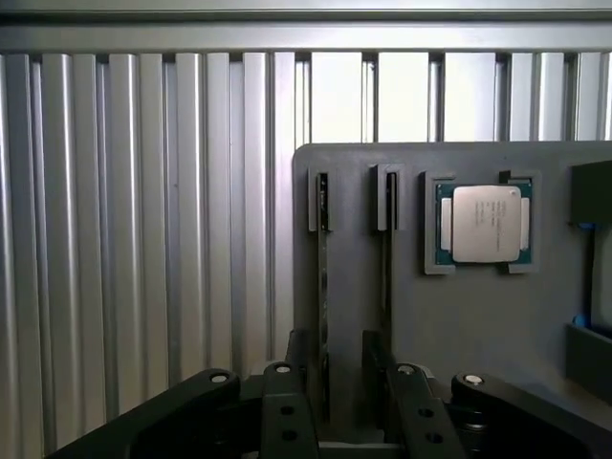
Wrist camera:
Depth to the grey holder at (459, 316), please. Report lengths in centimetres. 22.2 centimetres
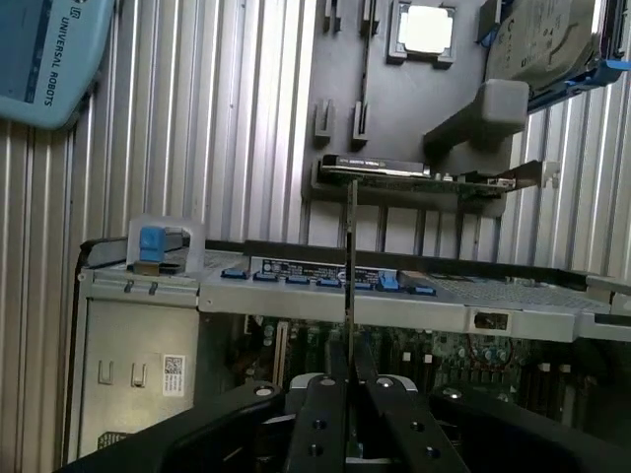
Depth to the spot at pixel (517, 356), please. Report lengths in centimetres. 38.4 centimetres
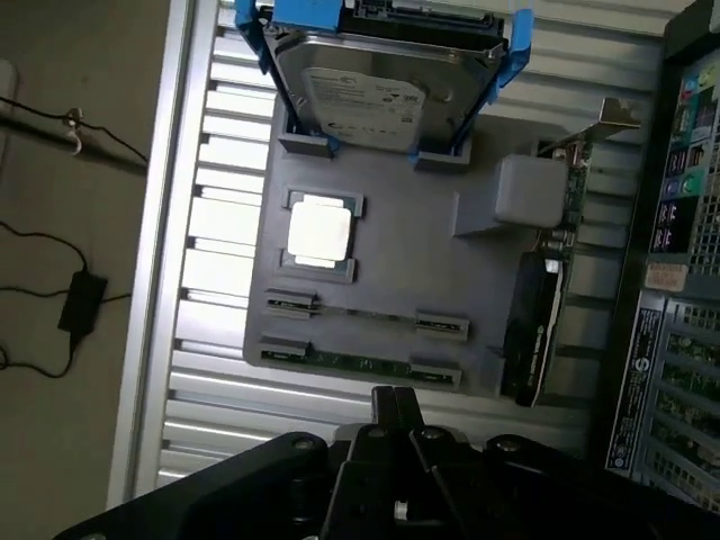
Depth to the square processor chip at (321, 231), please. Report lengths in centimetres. 31.4 centimetres
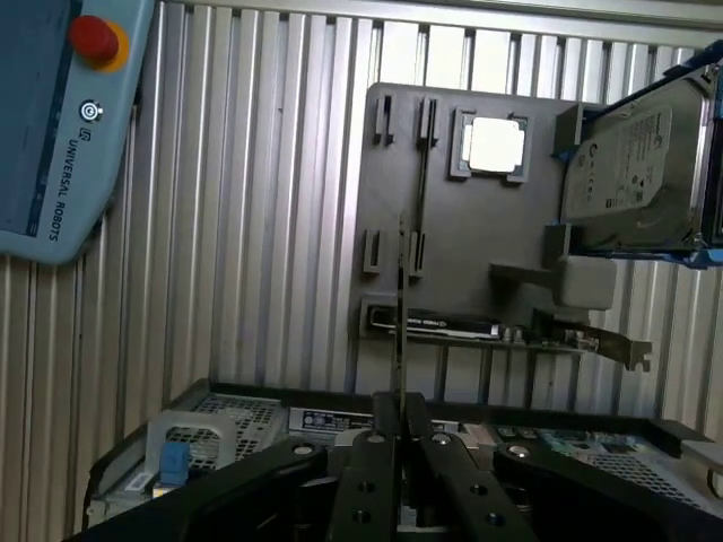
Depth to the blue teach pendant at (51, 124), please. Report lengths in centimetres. 33.8 centimetres
